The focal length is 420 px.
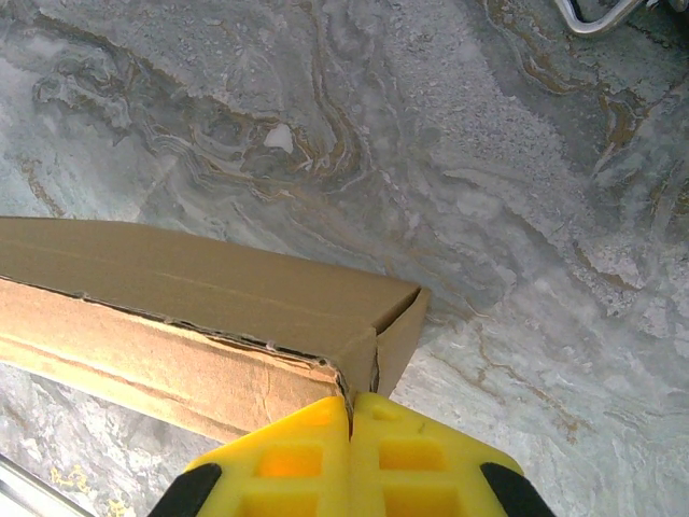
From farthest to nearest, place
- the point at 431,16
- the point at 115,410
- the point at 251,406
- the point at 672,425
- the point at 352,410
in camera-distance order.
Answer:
the point at 115,410, the point at 431,16, the point at 672,425, the point at 251,406, the point at 352,410

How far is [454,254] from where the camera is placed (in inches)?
9.55

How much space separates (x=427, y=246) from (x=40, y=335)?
0.19m

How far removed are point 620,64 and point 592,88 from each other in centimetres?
1.9

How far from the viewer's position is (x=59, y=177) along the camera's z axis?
32.4 centimetres

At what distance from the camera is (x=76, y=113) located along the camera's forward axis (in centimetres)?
32.4

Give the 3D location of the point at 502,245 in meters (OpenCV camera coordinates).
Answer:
(0.088, -0.008, 0.236)

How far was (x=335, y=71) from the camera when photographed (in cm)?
27.0

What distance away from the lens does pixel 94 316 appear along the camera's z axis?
4.49 inches

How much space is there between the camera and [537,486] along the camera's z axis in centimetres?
22.2

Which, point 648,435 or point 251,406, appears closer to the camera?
point 251,406

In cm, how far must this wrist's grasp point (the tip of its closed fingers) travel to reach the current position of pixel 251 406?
2.7

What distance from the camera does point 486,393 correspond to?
0.763 feet

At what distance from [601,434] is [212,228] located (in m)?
0.26

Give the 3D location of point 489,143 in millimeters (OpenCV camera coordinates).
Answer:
(83, -67, 242)

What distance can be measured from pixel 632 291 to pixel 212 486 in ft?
0.76

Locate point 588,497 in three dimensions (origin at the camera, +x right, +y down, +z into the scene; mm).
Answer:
(125, 123, 215)

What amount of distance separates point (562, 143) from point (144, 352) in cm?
22.9

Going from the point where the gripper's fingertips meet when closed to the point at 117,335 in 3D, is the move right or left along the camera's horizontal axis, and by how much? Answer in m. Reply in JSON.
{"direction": "left", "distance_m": 0.063}

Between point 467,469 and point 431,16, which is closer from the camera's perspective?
point 467,469

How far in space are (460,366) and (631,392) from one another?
86mm

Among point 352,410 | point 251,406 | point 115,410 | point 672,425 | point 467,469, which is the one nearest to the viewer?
point 467,469

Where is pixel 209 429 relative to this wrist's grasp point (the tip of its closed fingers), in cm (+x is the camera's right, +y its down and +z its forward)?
(-3.8, 1.1, 2.1)

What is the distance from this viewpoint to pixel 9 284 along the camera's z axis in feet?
0.41

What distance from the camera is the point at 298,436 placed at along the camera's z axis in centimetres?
7.3

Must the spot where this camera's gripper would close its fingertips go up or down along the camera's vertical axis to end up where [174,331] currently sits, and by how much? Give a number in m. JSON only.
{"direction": "up", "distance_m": 0.017}

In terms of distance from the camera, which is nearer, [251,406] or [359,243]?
[251,406]
